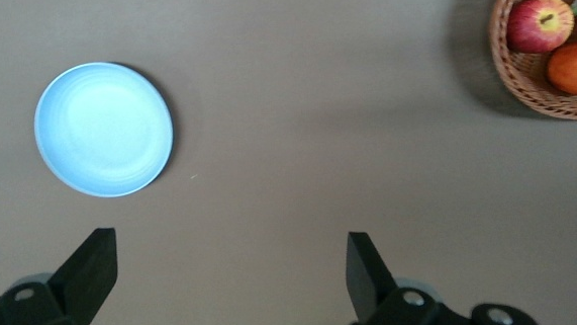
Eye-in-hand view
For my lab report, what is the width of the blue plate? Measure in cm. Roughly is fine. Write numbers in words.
twenty centimetres

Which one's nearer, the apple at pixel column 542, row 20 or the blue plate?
the apple

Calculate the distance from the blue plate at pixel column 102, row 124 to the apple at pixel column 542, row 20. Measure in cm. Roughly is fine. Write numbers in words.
sixty centimetres

